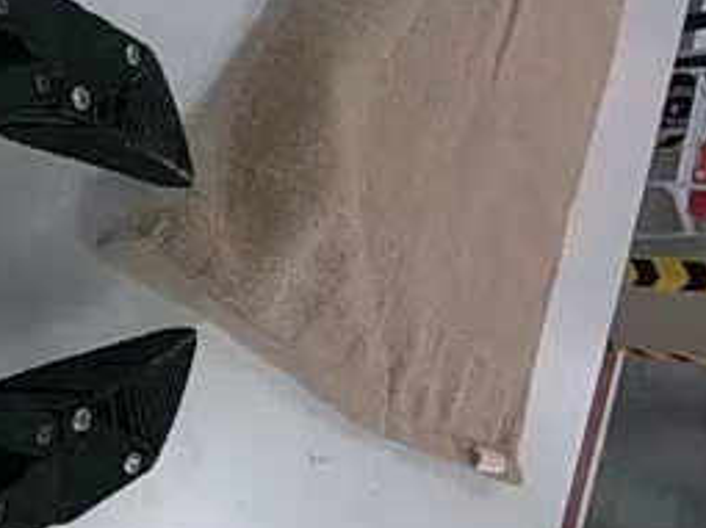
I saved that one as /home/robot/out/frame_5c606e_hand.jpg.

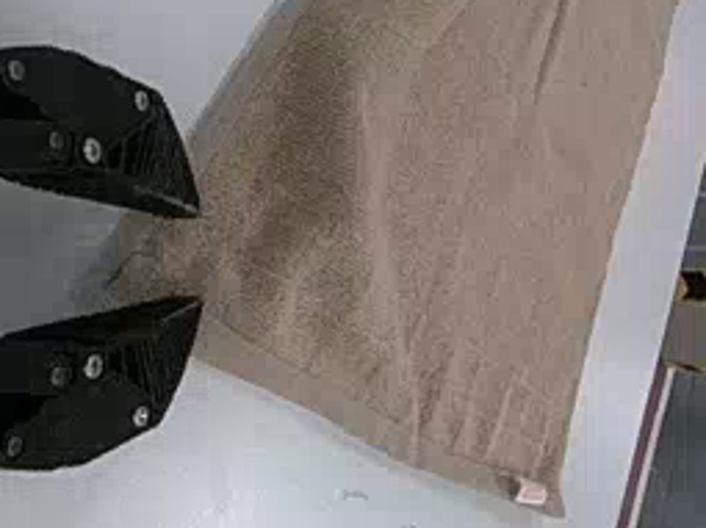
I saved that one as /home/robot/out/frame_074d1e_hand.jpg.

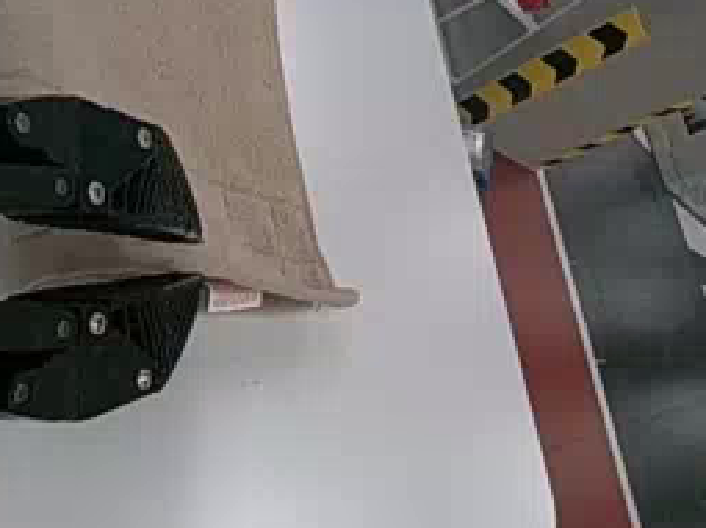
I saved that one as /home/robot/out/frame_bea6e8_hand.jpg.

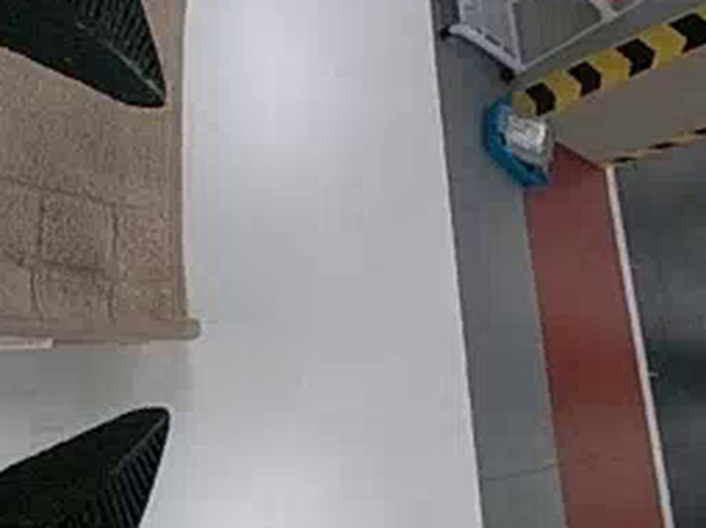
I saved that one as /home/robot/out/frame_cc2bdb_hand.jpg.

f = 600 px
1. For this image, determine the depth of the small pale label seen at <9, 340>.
About 9.2 in
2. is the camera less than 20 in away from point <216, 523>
Yep
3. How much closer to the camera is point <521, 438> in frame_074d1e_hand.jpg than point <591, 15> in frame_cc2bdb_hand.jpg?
65.4 in
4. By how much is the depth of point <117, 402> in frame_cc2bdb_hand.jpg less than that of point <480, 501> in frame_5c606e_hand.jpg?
5.5 in
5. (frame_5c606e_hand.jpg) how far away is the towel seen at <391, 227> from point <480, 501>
About 8.4 in
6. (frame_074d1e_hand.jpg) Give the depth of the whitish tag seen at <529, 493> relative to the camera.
About 14.0 in
